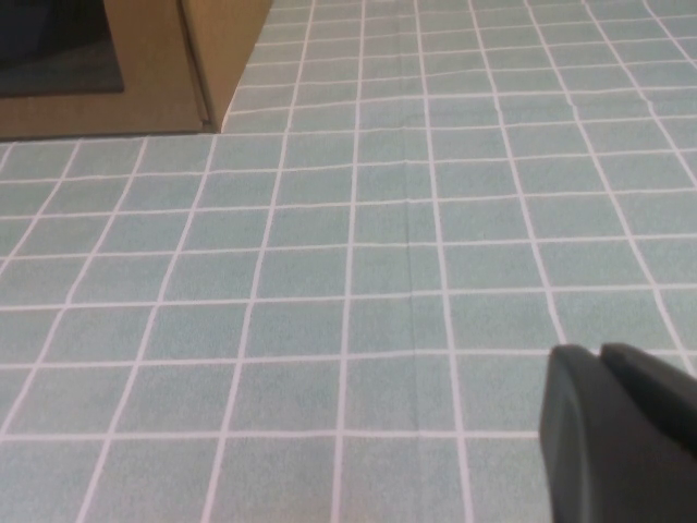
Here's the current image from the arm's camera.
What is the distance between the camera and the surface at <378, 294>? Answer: 12.4 inches or so.
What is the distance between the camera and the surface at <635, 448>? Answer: 3.3 inches or so.
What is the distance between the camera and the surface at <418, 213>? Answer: 14.2 inches or so.
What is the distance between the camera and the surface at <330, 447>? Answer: 10.0 inches or so.
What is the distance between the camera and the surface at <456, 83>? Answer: 18.5 inches or so.
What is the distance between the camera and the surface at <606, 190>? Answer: 14.2 inches or so.
